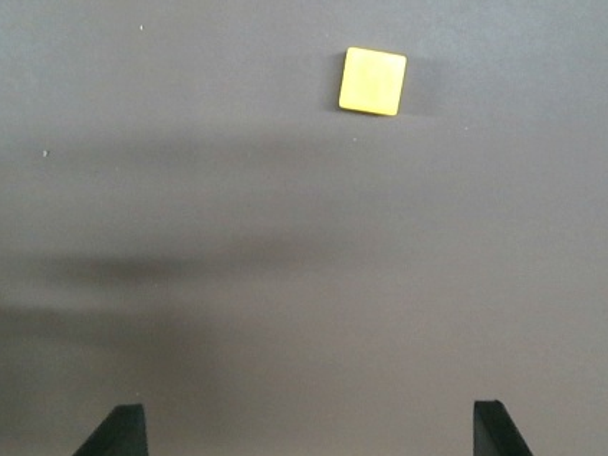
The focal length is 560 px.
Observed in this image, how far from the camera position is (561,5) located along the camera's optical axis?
0.468m

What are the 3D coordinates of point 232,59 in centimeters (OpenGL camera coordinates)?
(-6.5, 15.4, -51.0)

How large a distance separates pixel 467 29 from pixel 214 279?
34.0 cm

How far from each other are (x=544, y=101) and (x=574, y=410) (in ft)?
1.069

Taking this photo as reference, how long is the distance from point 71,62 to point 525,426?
0.583 meters

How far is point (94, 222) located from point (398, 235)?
30.0 centimetres

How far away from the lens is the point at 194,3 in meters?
0.500

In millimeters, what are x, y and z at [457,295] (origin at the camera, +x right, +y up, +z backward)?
(154, -67, -549)

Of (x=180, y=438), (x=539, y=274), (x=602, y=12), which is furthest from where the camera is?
(x=180, y=438)

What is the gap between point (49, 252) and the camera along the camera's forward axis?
57.8 cm

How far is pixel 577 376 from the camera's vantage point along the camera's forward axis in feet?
1.837

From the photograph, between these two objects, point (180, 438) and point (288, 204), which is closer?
point (288, 204)

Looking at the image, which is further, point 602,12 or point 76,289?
point 76,289

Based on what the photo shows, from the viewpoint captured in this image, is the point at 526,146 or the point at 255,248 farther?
the point at 255,248

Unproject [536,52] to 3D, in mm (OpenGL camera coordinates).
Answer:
(210, 159, -481)

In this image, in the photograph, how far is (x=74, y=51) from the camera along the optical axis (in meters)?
0.522

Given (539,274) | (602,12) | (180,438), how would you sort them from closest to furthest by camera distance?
(602,12) < (539,274) < (180,438)

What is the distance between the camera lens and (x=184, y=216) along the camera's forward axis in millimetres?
555

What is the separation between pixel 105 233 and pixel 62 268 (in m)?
0.061

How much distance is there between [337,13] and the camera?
49.0cm

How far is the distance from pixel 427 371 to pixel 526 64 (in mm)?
320

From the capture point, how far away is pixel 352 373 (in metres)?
0.583

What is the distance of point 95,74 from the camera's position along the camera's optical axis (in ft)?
1.725
